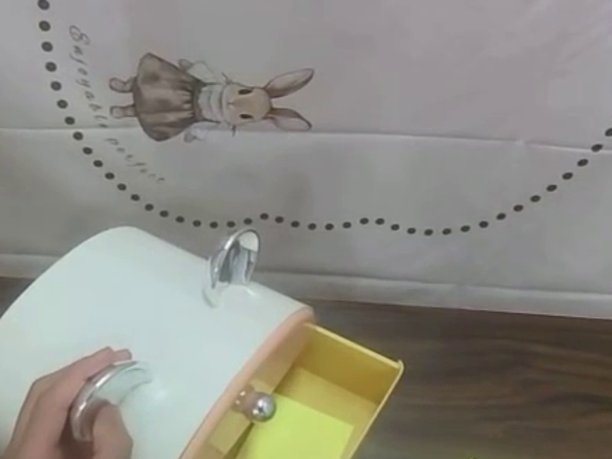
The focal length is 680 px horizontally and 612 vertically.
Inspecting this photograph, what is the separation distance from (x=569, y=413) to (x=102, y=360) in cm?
50.7

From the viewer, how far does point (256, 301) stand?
478 mm

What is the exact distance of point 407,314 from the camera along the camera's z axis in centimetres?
81.8

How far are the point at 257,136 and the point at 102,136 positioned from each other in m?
0.139

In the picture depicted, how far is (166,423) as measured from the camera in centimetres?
40.5

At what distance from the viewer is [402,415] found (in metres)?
0.684

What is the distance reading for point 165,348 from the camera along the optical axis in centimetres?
42.6

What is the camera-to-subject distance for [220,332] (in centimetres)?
44.2

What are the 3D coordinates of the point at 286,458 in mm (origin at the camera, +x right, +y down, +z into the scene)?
(-16, 203, 536)

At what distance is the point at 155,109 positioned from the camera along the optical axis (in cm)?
58.2

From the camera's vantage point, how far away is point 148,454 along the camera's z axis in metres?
0.398

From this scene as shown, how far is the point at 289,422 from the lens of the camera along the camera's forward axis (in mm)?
554

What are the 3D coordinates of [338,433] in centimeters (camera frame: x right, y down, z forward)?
(2.6, 18.8, 55.9)

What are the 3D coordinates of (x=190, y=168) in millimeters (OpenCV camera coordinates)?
(-110, -64, 636)
